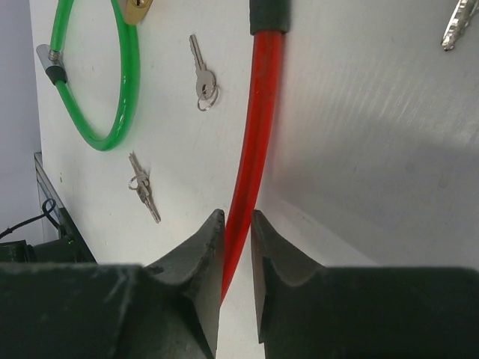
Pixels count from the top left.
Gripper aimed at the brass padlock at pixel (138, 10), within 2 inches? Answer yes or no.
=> No
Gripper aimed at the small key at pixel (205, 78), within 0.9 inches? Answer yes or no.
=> No
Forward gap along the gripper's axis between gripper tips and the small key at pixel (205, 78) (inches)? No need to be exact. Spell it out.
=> Three inches
